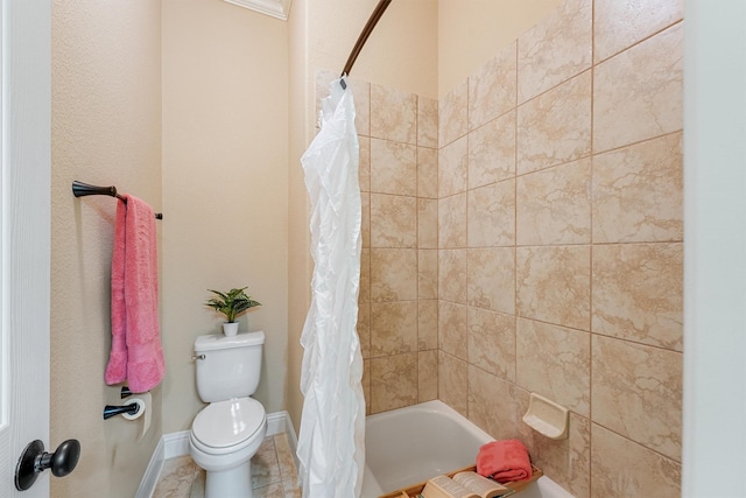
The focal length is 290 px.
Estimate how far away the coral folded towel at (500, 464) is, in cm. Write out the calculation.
Endpoints: (475, 466), (532, 466)
True size ≈ 22.3 cm
Size in pixels = 532 − 475 = 57 px
Distance from the camera = focal length × true size ÷ size in pixels = 290 × 22.3 ÷ 57 = 113.5 cm
